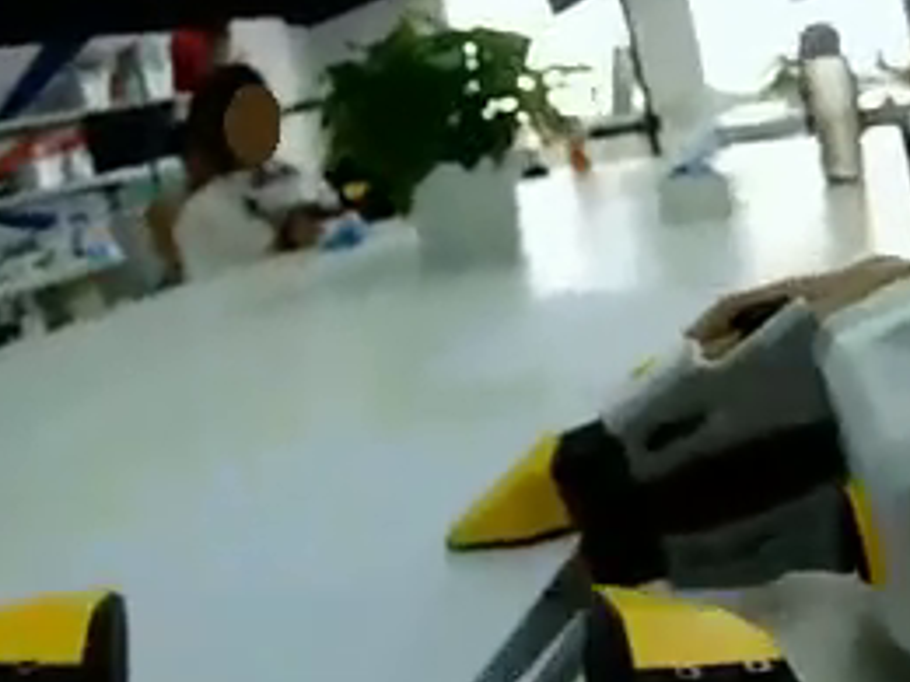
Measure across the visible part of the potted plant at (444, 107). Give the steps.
True size ≈ 25.9 cm
Endpoints: (418, 230), (461, 29)
Size in pixels = √((461 - 418)² + (230 - 29)²) = 206 px
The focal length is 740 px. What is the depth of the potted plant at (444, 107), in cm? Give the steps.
Depth = focal length × true size / size in pixels = 740 × 25.9 / 206 = 93.0 cm
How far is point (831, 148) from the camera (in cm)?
85.7
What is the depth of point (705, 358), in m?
0.179
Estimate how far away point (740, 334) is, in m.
0.188
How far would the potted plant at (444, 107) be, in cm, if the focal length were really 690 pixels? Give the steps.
Depth = focal length × true size / size in pixels = 690 × 25.9 / 206 = 86.8 cm
